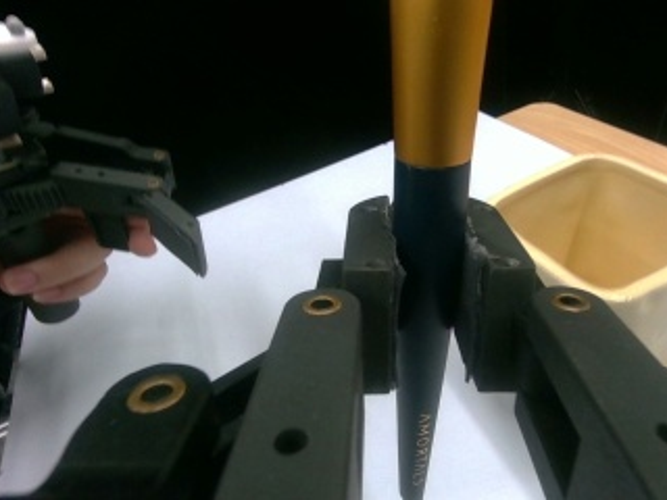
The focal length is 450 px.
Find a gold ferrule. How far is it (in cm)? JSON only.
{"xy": [438, 26], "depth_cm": 6.7}
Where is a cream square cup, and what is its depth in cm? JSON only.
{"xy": [628, 236], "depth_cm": 23.0}
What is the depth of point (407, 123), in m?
0.077
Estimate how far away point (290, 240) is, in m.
0.403
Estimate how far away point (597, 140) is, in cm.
48.7
